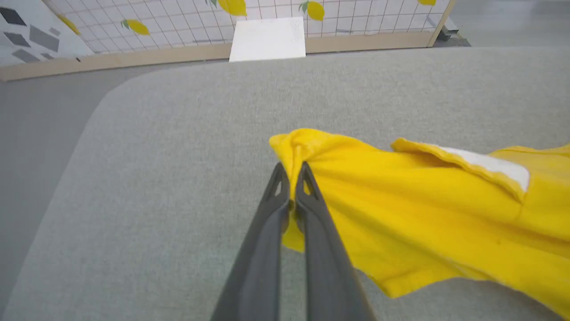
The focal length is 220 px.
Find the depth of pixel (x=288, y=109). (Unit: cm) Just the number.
24.2
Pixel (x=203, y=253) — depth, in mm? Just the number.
177
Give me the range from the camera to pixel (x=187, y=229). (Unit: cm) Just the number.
18.8
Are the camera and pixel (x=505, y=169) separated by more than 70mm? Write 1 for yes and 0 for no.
1
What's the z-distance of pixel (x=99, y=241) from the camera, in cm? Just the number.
19.3
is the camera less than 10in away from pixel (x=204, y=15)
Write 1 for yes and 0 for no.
0
